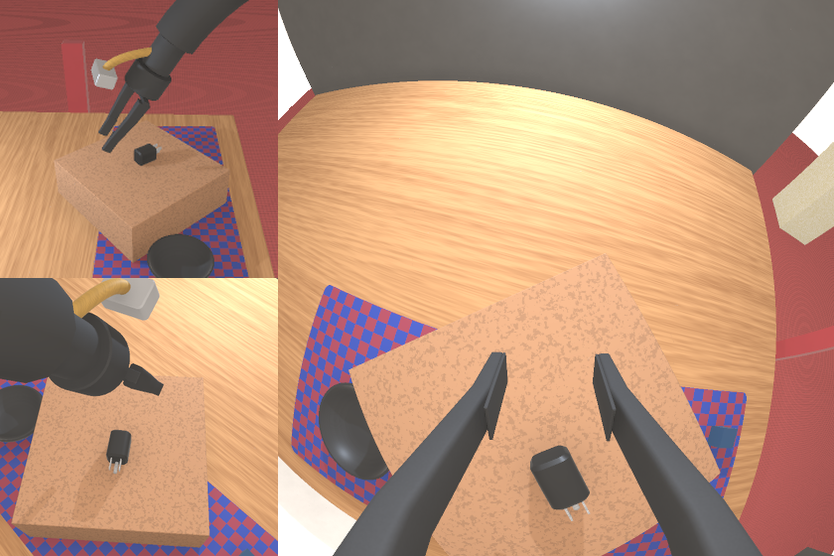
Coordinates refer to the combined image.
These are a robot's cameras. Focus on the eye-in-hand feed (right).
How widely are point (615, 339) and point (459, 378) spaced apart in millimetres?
121

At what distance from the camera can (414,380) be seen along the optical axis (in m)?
0.16

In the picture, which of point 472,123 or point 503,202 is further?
point 472,123

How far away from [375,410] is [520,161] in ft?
1.17

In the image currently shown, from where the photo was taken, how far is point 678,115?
0.40m

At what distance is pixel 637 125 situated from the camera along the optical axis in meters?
0.42

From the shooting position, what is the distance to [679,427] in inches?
6.73

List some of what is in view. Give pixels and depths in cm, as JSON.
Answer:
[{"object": "bowl", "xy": [349, 434], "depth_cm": 19.3}, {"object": "block", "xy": [722, 437], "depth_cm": 21.9}, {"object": "box", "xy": [534, 414], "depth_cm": 16.7}, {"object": "charger", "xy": [559, 478], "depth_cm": 12.6}]

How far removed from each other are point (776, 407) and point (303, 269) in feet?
7.02

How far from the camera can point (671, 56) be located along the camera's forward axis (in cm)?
29.5

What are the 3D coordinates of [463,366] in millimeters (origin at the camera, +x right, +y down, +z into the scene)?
(-68, 64, 173)

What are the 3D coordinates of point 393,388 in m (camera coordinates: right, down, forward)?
(-0.125, 0.085, 0.158)

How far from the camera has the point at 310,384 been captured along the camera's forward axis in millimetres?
205

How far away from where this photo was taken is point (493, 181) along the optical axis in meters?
0.33

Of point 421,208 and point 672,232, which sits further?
point 672,232

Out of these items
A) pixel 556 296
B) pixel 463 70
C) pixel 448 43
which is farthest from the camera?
pixel 463 70

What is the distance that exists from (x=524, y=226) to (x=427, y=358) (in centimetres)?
20.0

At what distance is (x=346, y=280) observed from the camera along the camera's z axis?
26.1cm
